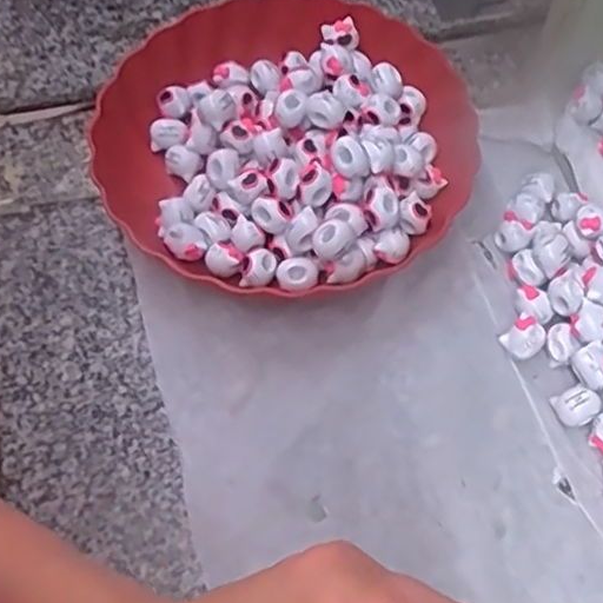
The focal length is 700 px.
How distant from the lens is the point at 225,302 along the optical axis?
1.467 ft

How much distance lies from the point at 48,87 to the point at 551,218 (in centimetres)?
38.2

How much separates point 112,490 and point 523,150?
0.357 m

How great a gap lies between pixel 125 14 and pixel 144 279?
0.247 meters

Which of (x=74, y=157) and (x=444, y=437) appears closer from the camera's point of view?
(x=444, y=437)

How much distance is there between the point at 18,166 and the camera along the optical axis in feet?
1.686

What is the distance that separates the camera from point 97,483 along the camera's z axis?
0.408m

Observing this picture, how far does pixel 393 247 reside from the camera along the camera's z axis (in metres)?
0.432

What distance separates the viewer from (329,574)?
0.216 meters

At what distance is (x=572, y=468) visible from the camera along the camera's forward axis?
39.6cm

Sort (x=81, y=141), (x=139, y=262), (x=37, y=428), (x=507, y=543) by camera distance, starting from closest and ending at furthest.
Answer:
(x=507, y=543) < (x=37, y=428) < (x=139, y=262) < (x=81, y=141)

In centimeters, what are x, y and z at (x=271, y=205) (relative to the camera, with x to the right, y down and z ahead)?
(-1.8, -6.0, 43.9)

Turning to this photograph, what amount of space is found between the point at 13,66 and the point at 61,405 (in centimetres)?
27.7

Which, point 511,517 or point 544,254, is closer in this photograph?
point 511,517

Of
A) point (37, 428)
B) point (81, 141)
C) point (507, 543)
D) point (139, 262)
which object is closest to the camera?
point (507, 543)

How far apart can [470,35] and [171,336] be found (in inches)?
13.46

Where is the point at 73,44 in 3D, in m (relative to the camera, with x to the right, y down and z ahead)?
(-0.177, -0.201, 0.560)

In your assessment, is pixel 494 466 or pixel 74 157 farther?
pixel 74 157

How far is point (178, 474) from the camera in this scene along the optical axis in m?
0.407

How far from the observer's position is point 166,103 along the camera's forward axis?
1.650 feet

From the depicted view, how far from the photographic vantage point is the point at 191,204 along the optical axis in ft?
1.526

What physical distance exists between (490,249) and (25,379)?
308mm

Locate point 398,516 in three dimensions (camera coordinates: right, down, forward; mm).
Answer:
(55, 120, 386)
